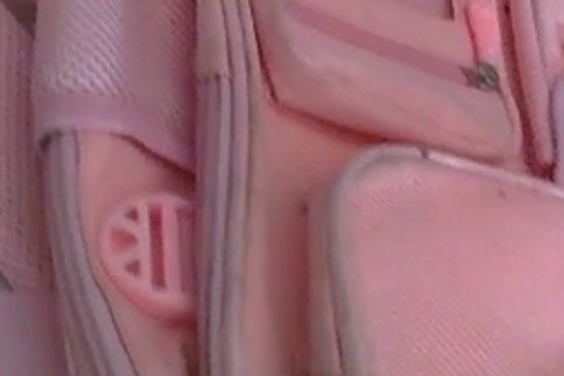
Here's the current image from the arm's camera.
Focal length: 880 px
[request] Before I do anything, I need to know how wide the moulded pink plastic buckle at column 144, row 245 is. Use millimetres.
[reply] 26 millimetres
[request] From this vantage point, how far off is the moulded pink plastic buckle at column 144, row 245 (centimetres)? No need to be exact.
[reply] 23 centimetres
